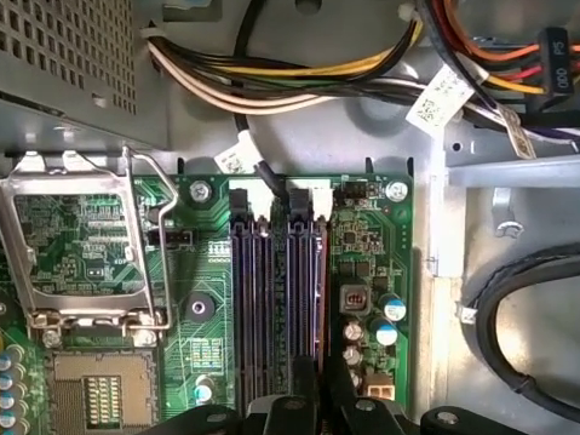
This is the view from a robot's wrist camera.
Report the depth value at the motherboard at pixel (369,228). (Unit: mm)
179
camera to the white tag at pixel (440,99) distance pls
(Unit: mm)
152
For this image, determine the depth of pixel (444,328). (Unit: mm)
196
